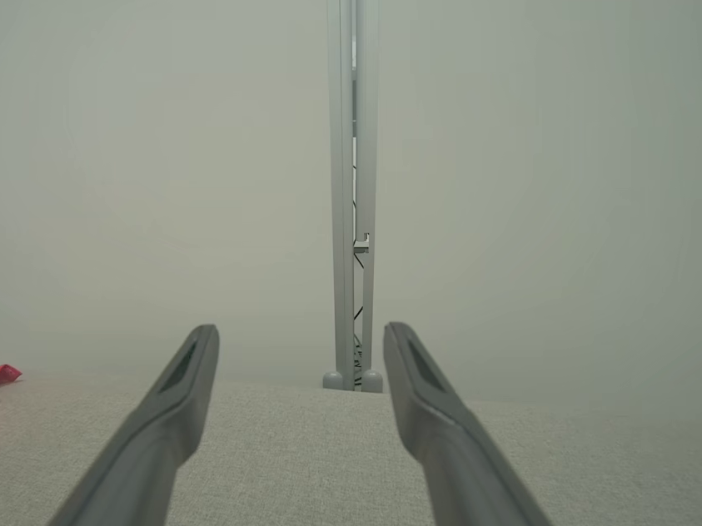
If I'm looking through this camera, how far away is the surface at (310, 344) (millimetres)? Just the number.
763
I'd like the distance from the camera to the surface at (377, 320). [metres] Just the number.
0.747
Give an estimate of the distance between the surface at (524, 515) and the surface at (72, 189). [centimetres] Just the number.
85.9
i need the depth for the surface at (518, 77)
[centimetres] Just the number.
62.2
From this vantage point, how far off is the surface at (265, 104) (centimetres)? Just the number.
65.4
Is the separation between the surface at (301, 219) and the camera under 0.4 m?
no
